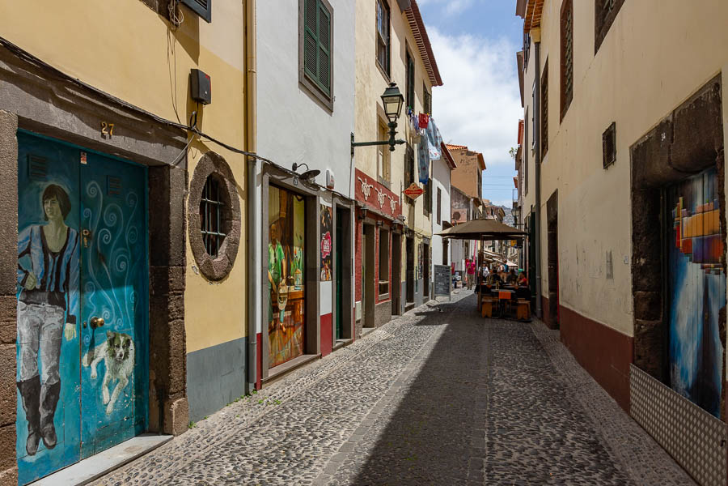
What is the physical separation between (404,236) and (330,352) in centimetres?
734

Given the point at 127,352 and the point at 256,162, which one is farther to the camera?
the point at 256,162

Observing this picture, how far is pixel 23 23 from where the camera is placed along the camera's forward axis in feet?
10.5

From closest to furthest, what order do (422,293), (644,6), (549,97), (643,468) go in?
(643,468), (644,6), (549,97), (422,293)

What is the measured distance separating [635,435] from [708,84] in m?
2.95

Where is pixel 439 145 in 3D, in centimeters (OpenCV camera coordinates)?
(267, -344, 1869)

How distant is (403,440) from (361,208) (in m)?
6.52

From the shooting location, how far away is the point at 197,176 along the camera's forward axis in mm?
5027

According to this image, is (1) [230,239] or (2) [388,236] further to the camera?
(2) [388,236]

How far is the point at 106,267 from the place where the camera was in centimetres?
419

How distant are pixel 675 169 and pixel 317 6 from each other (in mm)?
6128

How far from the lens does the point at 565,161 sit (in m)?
9.38

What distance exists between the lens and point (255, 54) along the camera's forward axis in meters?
6.08

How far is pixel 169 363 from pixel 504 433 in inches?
119

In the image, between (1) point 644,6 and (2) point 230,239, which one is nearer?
(1) point 644,6

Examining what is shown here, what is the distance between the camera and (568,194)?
9086 mm

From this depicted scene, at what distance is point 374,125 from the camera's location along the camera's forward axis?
477 inches

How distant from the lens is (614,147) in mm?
5742

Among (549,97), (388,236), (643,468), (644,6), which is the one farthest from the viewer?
(388,236)

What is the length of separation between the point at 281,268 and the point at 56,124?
426cm

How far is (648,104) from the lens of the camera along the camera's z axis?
454 centimetres

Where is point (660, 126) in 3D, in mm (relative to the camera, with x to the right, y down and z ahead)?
(2361, -925, 4215)

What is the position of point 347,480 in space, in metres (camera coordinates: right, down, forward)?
(-0.12, 1.70, 3.78)
